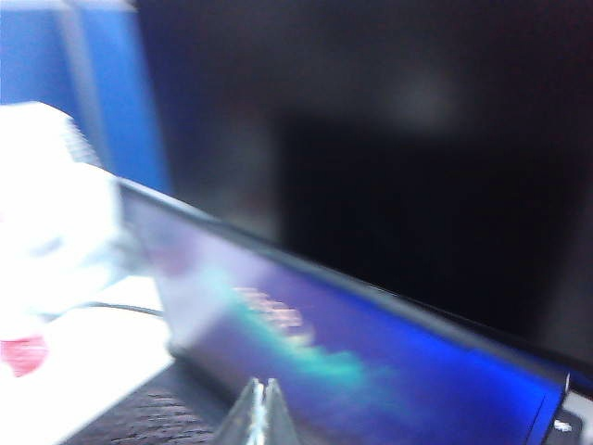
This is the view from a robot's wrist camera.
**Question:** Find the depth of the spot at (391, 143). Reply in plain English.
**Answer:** It's roughly 34.4 cm from the lens.

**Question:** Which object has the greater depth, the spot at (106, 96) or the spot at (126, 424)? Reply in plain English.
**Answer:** It's the spot at (106, 96).

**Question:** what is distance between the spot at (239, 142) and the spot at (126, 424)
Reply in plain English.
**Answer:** They're about 31.0 cm apart.

